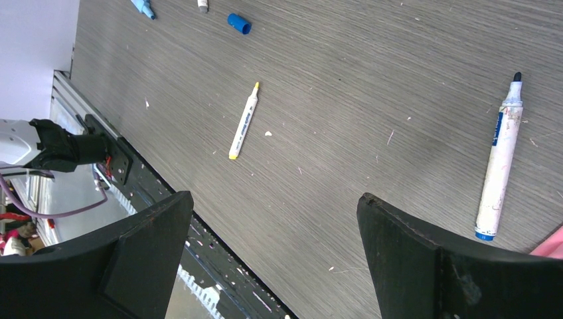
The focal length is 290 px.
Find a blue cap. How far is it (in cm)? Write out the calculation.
Pixel: (239, 23)
Opposite edges: (228, 15), (249, 31)
Apparent size = √((249 - 228)² + (31 - 15)²) = 26 px
Physical size ≈ 3.3 cm
Distance = focal length · physical size / apparent size = 290 · 3.3 / 26 = 36.8 cm
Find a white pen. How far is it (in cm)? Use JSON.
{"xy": [510, 109], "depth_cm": 22.3}
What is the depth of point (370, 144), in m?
0.302
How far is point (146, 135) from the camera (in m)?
0.538
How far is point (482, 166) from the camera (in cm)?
24.9
